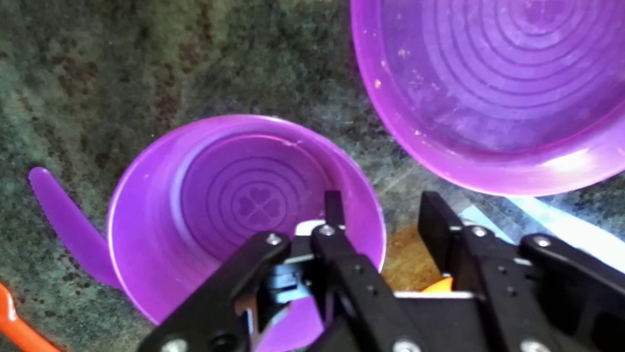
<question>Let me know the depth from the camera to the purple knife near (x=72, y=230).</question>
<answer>I'd say 7.7 in.</answer>
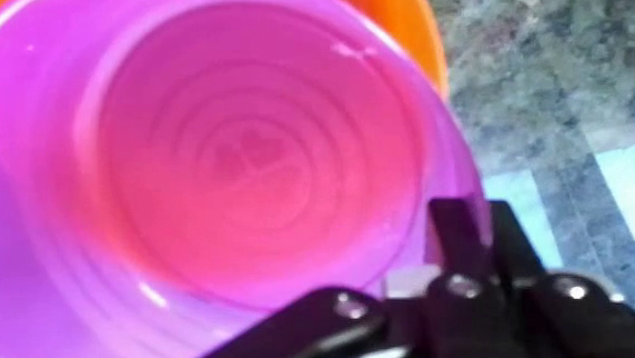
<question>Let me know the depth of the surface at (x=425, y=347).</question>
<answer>I'd say 4.5 in.</answer>
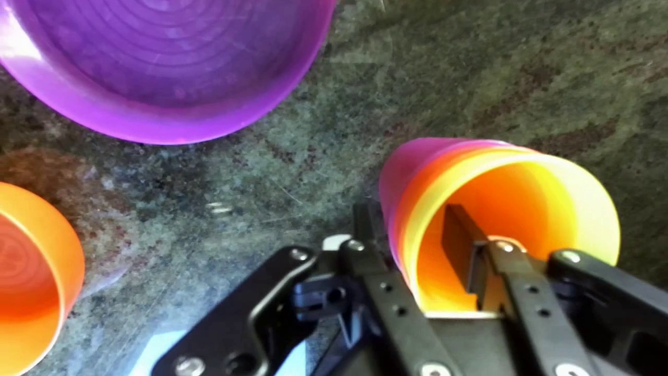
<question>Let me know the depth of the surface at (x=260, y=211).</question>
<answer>I'd say 9.8 in.</answer>
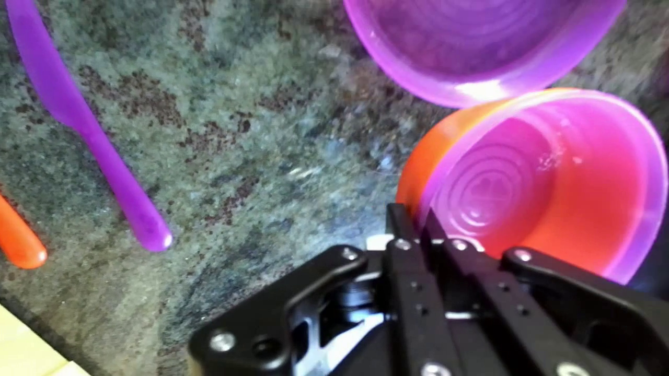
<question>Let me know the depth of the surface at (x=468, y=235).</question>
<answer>I'd say 8.3 in.</answer>
